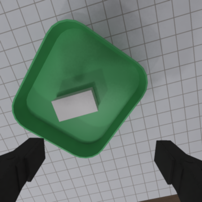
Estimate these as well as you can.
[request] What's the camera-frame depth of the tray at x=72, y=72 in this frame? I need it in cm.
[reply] I'd estimate 22.1 cm.
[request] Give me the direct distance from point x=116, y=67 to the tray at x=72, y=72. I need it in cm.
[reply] I get 7.1 cm.
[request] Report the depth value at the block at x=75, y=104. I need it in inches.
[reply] It's 8.2 in away.
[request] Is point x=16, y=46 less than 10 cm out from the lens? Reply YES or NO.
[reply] NO
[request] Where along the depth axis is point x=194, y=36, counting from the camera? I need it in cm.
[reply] Depth: 20.8 cm.
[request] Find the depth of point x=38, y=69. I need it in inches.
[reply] Around 8.3 in.
